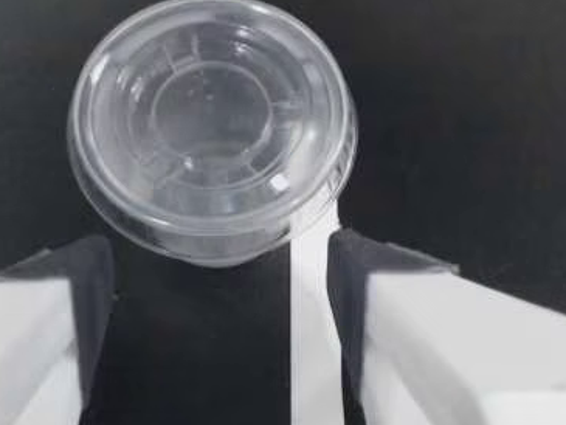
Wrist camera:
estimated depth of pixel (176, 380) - 6 inches.
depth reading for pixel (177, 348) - 6 inches.
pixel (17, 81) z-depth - 7 inches.
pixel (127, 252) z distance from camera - 7 inches.
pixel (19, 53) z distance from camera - 7 inches.
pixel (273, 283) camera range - 7 inches.
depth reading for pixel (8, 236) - 7 inches.
